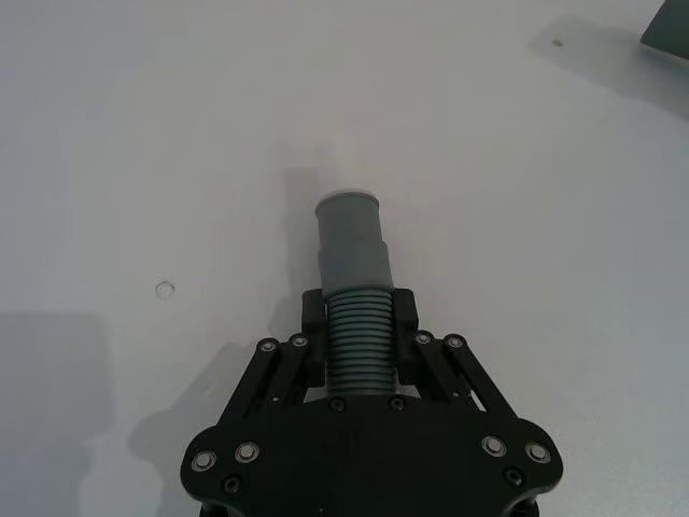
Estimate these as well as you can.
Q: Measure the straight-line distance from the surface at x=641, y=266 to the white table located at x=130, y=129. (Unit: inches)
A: ~10 in
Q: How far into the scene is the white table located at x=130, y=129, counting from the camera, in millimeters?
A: ~219 mm
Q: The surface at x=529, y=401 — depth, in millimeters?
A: ~162 mm
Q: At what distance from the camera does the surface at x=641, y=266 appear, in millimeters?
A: ~197 mm
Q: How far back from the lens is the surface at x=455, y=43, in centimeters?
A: ~25 cm
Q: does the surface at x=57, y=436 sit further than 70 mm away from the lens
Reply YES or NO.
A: YES
